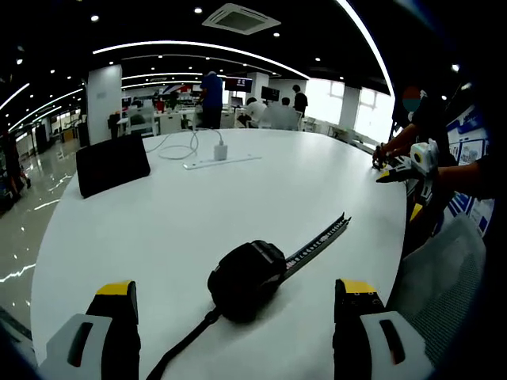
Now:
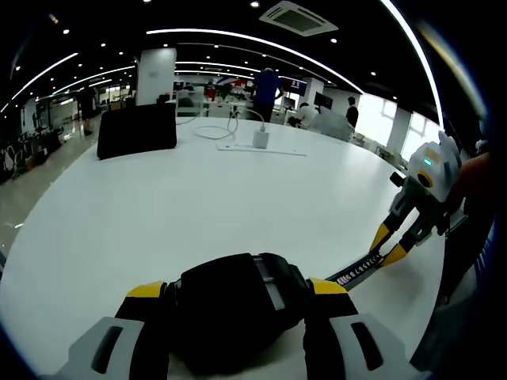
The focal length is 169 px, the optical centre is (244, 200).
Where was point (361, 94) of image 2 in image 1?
[307, 80]
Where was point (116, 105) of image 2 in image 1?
[69, 132]
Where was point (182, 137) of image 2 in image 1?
[152, 162]
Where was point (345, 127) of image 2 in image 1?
[295, 116]
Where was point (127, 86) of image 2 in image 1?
[77, 111]
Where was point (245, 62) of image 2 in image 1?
[190, 68]
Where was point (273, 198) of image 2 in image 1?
[244, 203]
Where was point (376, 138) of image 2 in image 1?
[327, 119]
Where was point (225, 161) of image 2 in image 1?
[197, 179]
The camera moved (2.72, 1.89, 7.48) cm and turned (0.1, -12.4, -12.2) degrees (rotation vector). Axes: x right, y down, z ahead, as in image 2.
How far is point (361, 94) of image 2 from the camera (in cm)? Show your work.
Same point in image 1: (307, 80)
Lens distortion: too large to triangulate
Depth ≈ 401.8 cm
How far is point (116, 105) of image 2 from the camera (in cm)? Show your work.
Same point in image 1: (69, 132)
Lens distortion: too large to triangulate
Depth ≈ 370.2 cm
